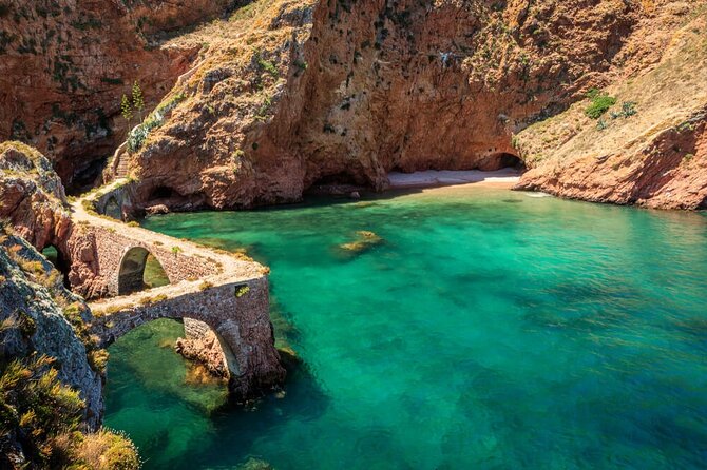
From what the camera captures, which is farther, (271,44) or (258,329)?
(271,44)

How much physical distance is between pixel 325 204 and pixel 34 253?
42.9 metres

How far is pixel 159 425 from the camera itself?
16422 millimetres

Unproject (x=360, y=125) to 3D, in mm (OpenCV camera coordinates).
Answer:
(889, -14149, 60844)

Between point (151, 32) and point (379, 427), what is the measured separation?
60983 mm

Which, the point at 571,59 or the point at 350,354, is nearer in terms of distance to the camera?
the point at 350,354

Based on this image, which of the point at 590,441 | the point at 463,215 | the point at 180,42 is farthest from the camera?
the point at 180,42

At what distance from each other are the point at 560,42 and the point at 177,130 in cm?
5217

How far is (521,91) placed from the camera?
67.4 metres

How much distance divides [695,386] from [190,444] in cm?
1880

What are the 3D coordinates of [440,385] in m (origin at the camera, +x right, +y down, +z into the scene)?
(3.47, 6.00, 18.73)

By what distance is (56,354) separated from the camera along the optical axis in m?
10.2

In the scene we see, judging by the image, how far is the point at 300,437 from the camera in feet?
51.6

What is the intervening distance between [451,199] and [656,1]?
39.0 m

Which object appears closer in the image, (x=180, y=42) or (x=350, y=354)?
(x=350, y=354)

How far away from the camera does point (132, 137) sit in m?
50.9

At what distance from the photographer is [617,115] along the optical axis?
57.2 meters

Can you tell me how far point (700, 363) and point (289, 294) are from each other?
806 inches

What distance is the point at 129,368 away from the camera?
66.1ft

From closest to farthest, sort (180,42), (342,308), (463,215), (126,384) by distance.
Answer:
(126,384) < (342,308) < (463,215) < (180,42)

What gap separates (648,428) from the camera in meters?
15.9

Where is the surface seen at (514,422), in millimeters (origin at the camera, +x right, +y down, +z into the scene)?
(5616, 6537, 16391)

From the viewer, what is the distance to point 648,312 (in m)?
24.6
